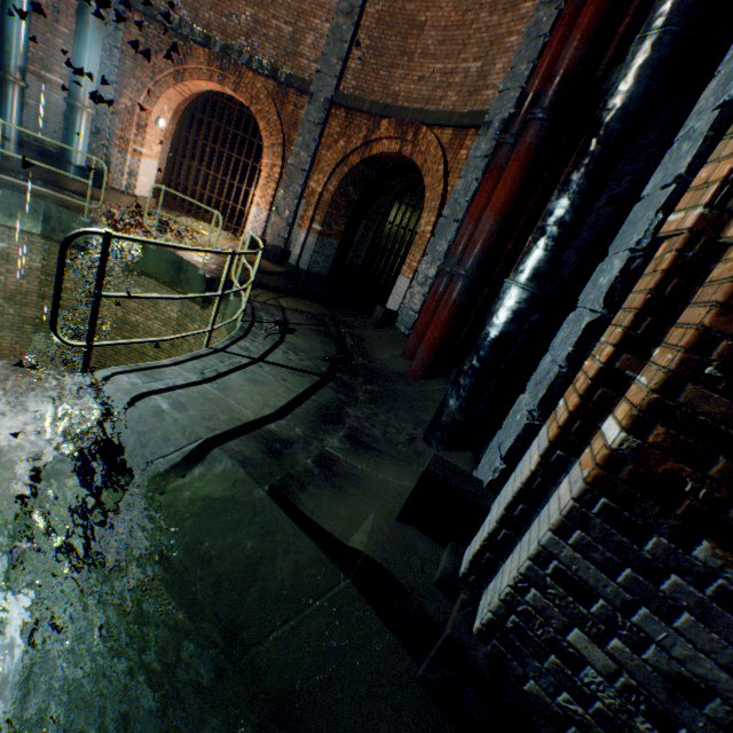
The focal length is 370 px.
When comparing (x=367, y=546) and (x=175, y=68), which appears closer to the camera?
(x=367, y=546)

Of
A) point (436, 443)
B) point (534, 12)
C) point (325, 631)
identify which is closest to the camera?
point (325, 631)

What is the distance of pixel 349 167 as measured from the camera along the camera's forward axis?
32.1 feet

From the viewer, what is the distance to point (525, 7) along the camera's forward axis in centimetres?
680

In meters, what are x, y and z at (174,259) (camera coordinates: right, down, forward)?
(-4.25, -2.37, 8.12)

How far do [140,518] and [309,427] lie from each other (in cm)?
171

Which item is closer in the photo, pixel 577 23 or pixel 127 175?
pixel 577 23

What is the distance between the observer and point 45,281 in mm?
8492

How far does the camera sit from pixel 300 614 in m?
2.09

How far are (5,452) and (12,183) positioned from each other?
8493 mm

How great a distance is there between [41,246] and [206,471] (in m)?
8.85

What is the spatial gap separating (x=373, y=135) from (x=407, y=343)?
19.4 ft

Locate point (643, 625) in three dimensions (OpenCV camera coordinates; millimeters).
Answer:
(1094, 1026, 1450)

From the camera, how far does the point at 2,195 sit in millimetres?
7301

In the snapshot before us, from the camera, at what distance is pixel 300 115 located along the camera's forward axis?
10062 mm

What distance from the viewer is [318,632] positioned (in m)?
2.03

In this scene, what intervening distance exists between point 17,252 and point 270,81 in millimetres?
7546

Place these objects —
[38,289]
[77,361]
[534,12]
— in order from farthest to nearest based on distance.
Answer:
1. [77,361]
2. [38,289]
3. [534,12]

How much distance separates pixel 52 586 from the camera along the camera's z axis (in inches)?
73.2

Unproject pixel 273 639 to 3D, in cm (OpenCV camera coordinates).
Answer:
(-49, 143, 192)

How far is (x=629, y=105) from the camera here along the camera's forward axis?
9.20ft

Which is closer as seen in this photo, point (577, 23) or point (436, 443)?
point (436, 443)

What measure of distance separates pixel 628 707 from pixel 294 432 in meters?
2.86
